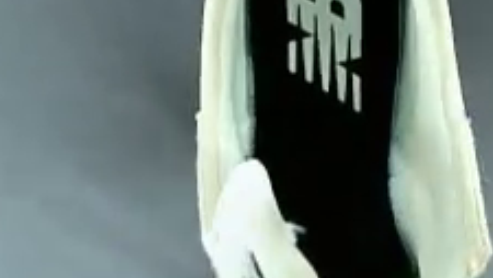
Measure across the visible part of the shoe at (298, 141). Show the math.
Physical size ≈ 8.0 cm
Opposite edges: (198, 149), (469, 128)
Size in pixels = √((469 − 198)² + (149 − 128)²) = 272 px
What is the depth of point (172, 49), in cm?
21.8
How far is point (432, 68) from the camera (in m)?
0.13
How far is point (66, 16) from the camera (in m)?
0.22
